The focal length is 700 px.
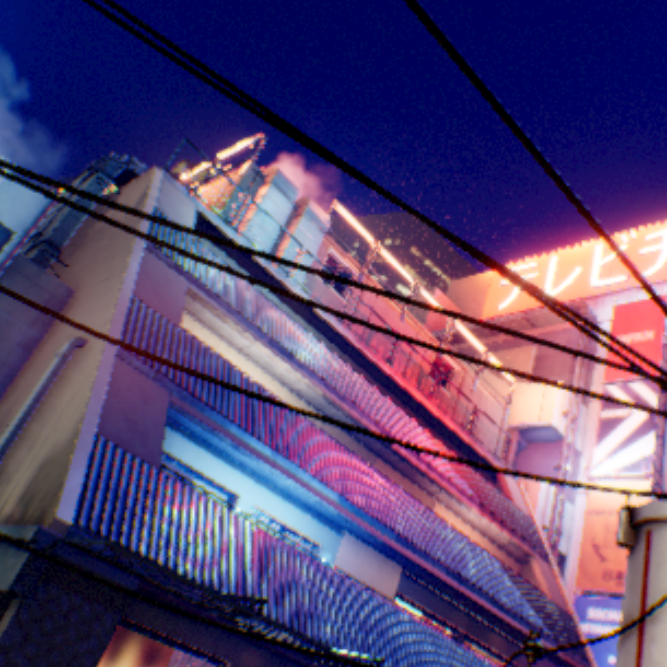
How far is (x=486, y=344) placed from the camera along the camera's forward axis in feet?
127

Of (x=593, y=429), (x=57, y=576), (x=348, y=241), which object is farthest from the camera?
(x=348, y=241)

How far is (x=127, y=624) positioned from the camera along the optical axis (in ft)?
38.0

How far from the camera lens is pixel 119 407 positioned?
11712 millimetres

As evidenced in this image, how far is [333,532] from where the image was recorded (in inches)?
645

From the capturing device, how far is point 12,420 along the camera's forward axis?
13124 millimetres

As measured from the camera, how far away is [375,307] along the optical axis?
80.2ft

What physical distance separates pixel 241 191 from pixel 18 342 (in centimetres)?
772

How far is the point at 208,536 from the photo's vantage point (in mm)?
11412

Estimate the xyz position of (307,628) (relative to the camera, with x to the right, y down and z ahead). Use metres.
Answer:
(-0.35, 4.77, 11.87)

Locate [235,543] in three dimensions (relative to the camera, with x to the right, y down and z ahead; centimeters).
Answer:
(-151, 334, 1181)

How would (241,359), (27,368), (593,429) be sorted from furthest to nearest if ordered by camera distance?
(593,429)
(241,359)
(27,368)

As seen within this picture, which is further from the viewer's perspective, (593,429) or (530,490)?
(593,429)

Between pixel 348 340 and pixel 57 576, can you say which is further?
pixel 348 340

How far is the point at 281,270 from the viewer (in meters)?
21.1

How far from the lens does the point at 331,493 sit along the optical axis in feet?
50.0

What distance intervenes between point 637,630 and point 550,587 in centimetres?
2040

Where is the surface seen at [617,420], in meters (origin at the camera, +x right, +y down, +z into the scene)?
(12.09, 3.63, 28.59)

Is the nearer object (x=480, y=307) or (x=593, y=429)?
(x=593, y=429)

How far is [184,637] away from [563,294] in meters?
29.6

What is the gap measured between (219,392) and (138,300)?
2.35 meters

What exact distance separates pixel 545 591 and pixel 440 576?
722cm

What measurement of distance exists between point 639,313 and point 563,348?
29.7m
